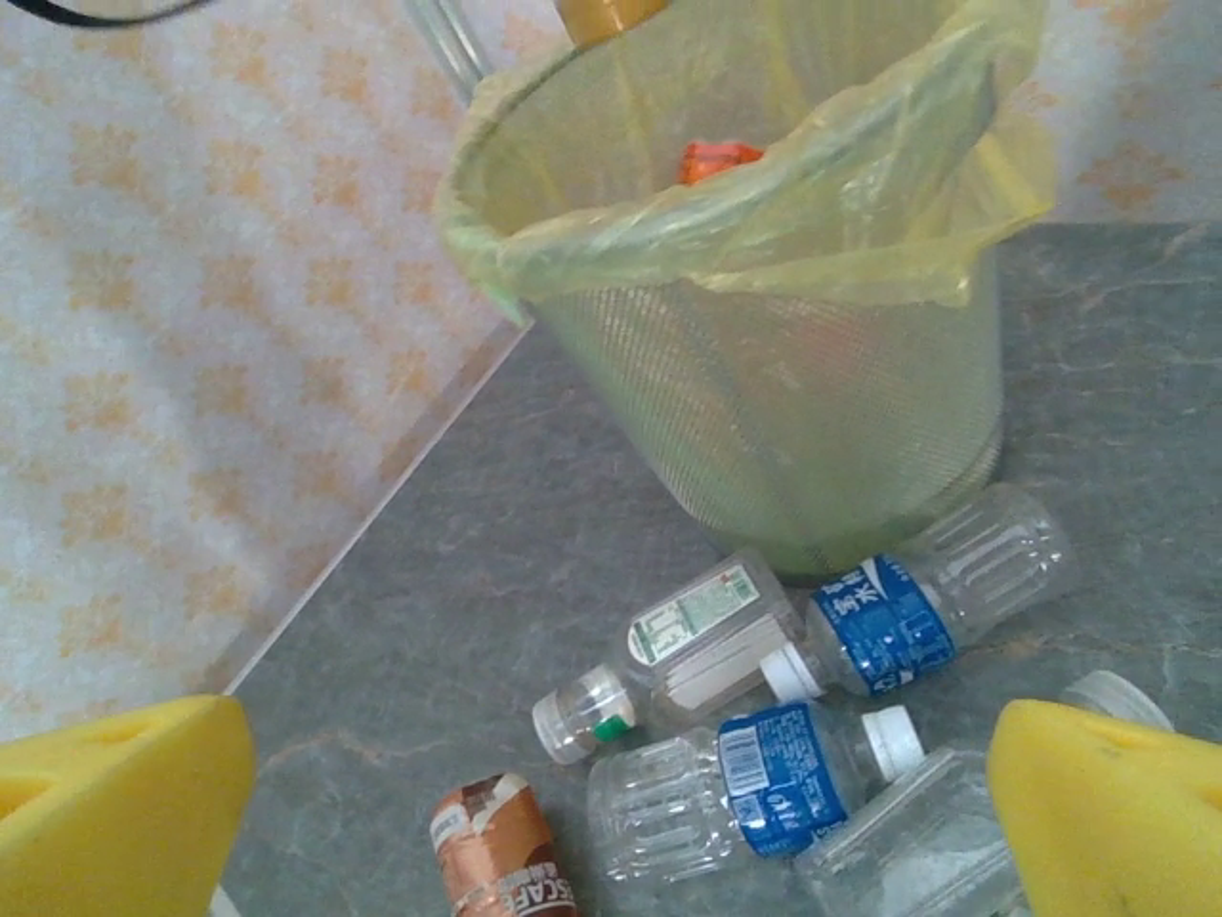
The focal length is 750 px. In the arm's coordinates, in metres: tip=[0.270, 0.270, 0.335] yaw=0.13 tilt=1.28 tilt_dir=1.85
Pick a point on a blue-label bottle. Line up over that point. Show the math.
Blue-label bottle: at (764, 788)
Where the gripper would land: below the image
Offset right in the image ≈ -0.053 m
Offset up in the image ≈ 0.092 m
Image right, in the arm's axes = (cos(yaw), sin(yaw)) = (cos(0.13), sin(0.13)) = (0.992, 0.130)
Image up, in the arm's axes = (-sin(yaw), cos(yaw)) = (-0.130, 0.992)
Move = offset right · image right + offset up · image up = -0.053 · (0.992, 0.130) + 0.092 · (-0.130, 0.992) = (-0.065, 0.084) m
Target = tip + move = (0.270, 0.270) + (-0.065, 0.084) = (0.205, 0.354) m
Length of the move = √((-0.065)² + 0.084²) = 0.106 m
Lined up before the move (within 0.02 m)? 0.106 ≥ 0.02, so no
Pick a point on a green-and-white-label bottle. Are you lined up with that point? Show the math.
Green-and-white-label bottle: at (697, 633)
Where the gripper would land: below the image
Offset right in the image ≈ -0.078 m
Offset up in the image ≈ 0.179 m
Image right, in the arm's axes = (cos(yaw), sin(yaw)) = (cos(0.13), sin(0.13)) = (0.992, 0.130)
Image up, in the arm's axes = (-sin(yaw), cos(yaw)) = (-0.130, 0.992)
Move = offset right · image right + offset up · image up = -0.078 · (0.992, 0.130) + 0.179 · (-0.130, 0.992) = (-0.101, 0.167) m
Target = tip + move = (0.270, 0.270) + (-0.101, 0.167) = (0.169, 0.437) m
Length of the move = √((-0.101)² + 0.167²) = 0.195 m
Lined up (within 0.02 m)? 0.195 ≥ 0.02, so no
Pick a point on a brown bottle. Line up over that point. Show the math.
Brown bottle: at (506, 870)
Where the gripper would land: below the image
Offset right in the image ≈ -0.191 m
Offset up in the image ≈ 0.076 m
Image right, in the arm's axes = (cos(yaw), sin(yaw)) = (cos(0.13), sin(0.13)) = (0.992, 0.130)
Image up, in the arm's axes = (-sin(yaw), cos(yaw)) = (-0.130, 0.992)
Move = offset right · image right + offset up · image up = -0.191 · (0.992, 0.130) + 0.076 · (-0.130, 0.992) = (-0.199, 0.051) m
Target = tip + move = (0.270, 0.270) + (-0.199, 0.051) = (0.071, 0.321) m
Length of the move = √((-0.199)² + 0.051²) = 0.205 m
Lined up before the move (within 0.02 m)? 0.205 ≥ 0.02, so no
